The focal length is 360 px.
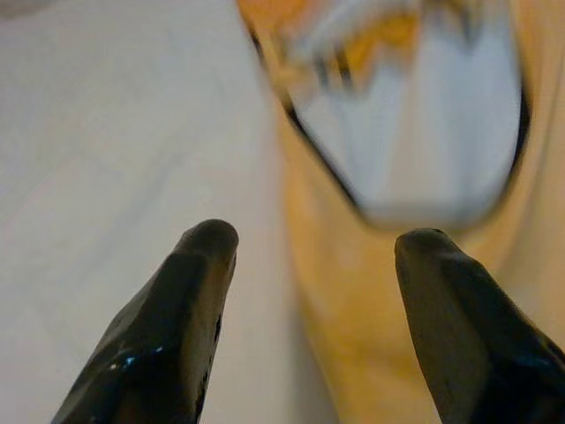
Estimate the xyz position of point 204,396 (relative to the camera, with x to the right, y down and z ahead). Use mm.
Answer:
(-17, 39, 76)

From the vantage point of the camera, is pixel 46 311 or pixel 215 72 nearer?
pixel 46 311

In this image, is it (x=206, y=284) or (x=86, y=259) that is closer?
(x=206, y=284)

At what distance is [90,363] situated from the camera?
62 mm

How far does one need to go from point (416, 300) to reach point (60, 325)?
0.18 metres

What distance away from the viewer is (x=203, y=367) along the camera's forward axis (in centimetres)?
7.3

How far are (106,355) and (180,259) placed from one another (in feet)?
0.07

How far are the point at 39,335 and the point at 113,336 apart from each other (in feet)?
0.54

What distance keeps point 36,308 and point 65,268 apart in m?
0.03

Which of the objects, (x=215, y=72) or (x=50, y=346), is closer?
(x=50, y=346)

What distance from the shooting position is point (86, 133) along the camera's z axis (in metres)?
0.30

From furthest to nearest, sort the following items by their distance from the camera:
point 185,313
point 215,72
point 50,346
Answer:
point 215,72, point 50,346, point 185,313

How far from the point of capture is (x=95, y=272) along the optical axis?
0.656 ft

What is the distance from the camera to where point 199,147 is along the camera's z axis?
23.1 cm

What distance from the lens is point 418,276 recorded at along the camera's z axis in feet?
0.28

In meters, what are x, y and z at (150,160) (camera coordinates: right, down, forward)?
(-0.092, -0.035, 0.243)

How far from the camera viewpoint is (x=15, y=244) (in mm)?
243

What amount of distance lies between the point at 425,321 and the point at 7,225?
11.61 inches

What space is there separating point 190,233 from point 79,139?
262 mm

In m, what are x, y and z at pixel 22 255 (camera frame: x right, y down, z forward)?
(-0.172, 0.028, 0.233)

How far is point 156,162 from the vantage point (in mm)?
239

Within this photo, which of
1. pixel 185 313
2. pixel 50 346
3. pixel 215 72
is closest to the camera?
pixel 185 313

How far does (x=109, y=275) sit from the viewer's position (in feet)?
0.64
